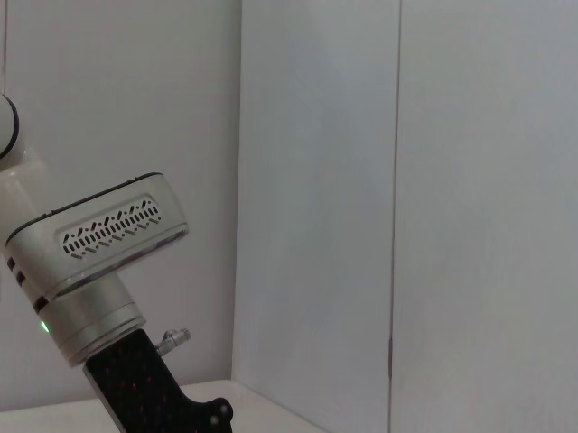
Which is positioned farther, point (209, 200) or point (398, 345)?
point (209, 200)

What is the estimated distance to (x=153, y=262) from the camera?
0.949 metres

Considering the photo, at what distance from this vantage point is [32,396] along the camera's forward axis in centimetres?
85.2

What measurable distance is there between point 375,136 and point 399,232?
134mm

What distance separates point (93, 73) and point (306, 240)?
426 mm

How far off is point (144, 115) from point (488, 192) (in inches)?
23.02

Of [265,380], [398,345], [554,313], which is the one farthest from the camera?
[265,380]

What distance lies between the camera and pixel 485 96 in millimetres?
584

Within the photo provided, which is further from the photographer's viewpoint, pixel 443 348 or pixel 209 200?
pixel 209 200

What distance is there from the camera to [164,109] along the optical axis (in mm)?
936

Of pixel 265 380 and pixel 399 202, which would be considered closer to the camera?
pixel 399 202

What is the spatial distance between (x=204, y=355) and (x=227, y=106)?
461 millimetres

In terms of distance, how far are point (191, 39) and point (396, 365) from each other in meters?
0.640

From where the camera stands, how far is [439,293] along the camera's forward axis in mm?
631

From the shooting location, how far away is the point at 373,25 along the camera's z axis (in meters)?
0.724

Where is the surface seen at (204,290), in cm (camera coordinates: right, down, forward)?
(-16.6, 13.3, 100.5)

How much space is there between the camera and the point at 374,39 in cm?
72.3

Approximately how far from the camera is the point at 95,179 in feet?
2.890

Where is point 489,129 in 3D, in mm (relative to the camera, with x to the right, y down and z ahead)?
(204, -93, 580)

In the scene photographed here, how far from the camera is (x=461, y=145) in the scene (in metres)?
0.609

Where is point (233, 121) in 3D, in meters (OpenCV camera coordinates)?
(-0.114, -0.179, 1.009)

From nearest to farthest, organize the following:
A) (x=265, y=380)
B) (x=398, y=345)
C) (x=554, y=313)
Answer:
1. (x=554, y=313)
2. (x=398, y=345)
3. (x=265, y=380)

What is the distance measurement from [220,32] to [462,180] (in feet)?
1.878
